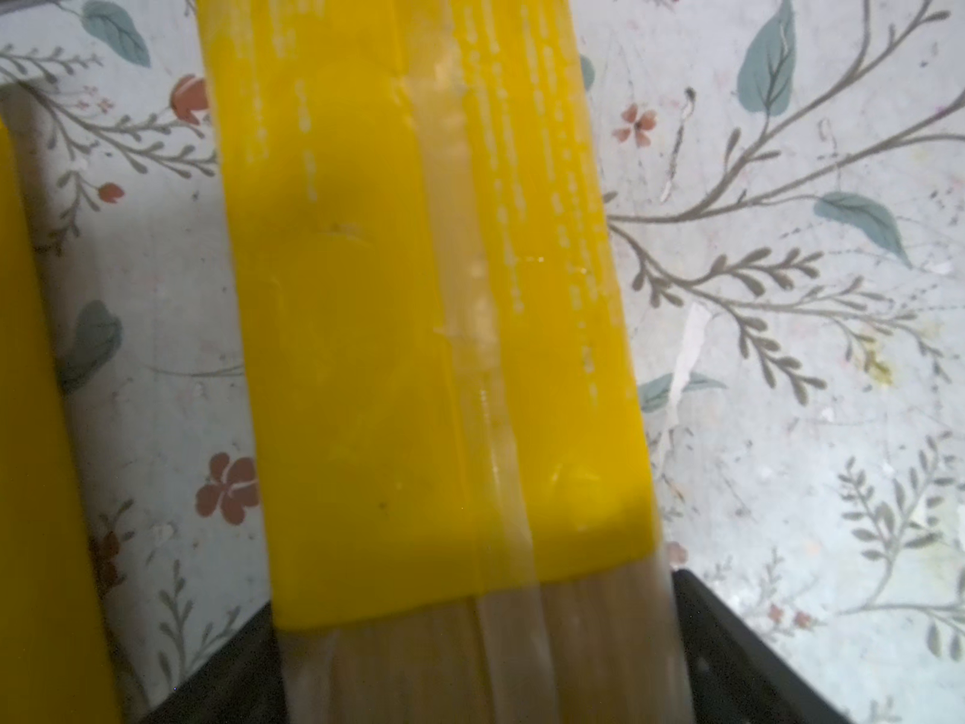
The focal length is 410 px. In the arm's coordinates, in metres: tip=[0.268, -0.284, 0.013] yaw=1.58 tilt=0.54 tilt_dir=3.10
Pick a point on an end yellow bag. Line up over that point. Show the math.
End yellow bag: pixel (10, 659)
Spot straight below the gripper: (491, 585)
Gap right in the image ≈ -0.091 m
Gap up in the image ≈ -0.003 m
Image right, in the arm's axes = (cos(yaw), sin(yaw)) = (cos(1.58), sin(1.58)) = (-0.009, 1.000)
Image up, in the arm's axes = (-sin(yaw), cos(yaw)) = (-1.000, -0.009)
Move = gap right · image right + gap up · image up = -0.091 · (-0.009, 1.000) + (-0.003) · (-1.000, -0.009) = (0.004, -0.091) m
Target = tip + move = (0.268, -0.284) + (0.004, -0.091) = (0.272, -0.375) m
Length of the move = √(0.004² + (-0.091)²) = 0.091 m
Lined up to begin with (within 0.02 m)? 0.091 ≥ 0.02, so no
